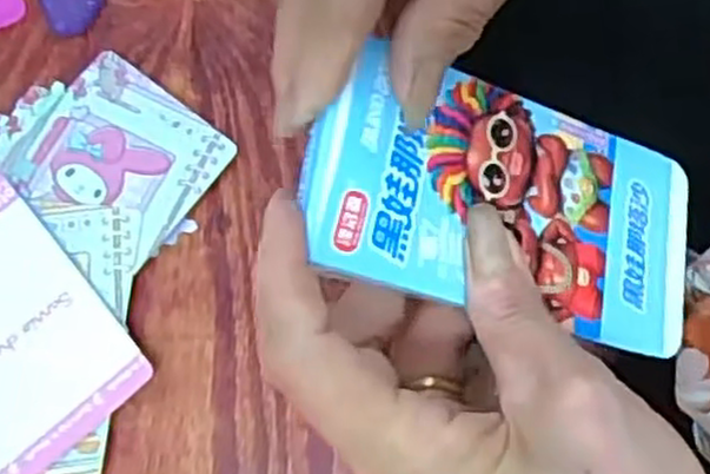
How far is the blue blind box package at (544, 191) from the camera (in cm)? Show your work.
Opposite edges: (305, 144), (685, 245)
True size ≈ 11.4 cm
Apparent size = √((685 − 305)² + (245 − 144)²) = 393 px
Focal length ≈ 850 px
Distance = focal length × true size ÷ apparent size = 850 × 11.4 ÷ 393 = 24.7 cm
